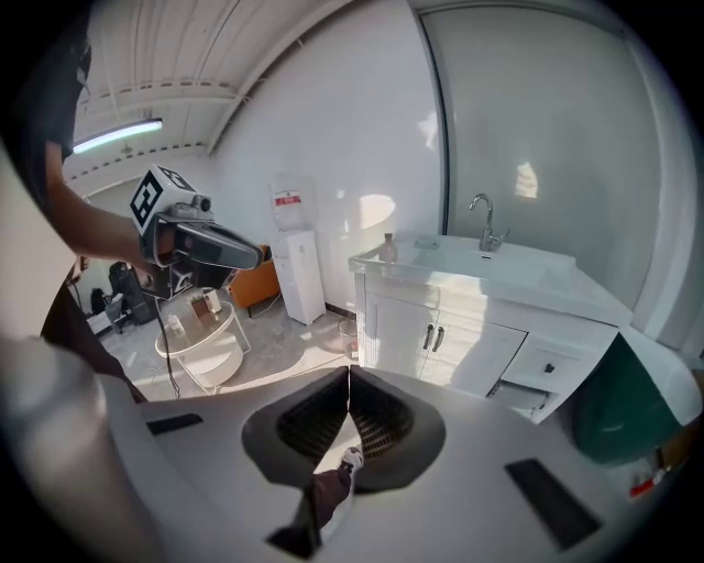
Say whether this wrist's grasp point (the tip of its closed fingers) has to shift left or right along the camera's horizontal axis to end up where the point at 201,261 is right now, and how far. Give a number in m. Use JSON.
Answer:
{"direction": "left", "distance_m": 0.166}

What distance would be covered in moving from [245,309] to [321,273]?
1.107 meters

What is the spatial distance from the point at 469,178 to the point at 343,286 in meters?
1.173

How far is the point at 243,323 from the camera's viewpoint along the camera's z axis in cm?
154.8

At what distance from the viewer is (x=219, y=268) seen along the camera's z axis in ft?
0.624

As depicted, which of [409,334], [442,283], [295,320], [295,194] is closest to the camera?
[442,283]

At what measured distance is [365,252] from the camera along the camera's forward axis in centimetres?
68.4

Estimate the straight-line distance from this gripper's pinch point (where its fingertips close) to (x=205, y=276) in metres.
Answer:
0.226

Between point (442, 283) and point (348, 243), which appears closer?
point (442, 283)

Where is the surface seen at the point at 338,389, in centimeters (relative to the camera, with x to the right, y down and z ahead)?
(-0.9, 6.7, 9.4)

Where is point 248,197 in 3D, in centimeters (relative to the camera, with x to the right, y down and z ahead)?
(-138.2, -114.3, 185.1)

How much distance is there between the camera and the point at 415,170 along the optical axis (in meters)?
0.754

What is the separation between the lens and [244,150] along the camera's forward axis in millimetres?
1559

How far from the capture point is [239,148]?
162.1 centimetres

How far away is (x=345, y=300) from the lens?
4.834 feet

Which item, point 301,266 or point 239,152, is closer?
point 301,266

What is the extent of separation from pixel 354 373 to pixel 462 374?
68.3 centimetres

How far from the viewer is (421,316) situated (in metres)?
0.555

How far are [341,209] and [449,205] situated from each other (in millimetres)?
707

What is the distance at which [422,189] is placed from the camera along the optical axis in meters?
0.775

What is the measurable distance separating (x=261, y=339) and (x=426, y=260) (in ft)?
4.786

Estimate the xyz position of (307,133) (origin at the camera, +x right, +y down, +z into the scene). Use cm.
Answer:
(-35.1, -117.5, 101.7)

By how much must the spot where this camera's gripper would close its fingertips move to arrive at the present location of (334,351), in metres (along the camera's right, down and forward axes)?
(-0.125, 0.467, 1.106)

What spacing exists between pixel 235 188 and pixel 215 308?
2.089m

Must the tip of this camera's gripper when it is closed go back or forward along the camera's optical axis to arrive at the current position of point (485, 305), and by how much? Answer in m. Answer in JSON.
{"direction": "forward", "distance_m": 0.300}

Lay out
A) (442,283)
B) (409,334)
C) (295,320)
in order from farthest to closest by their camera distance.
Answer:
(295,320), (409,334), (442,283)
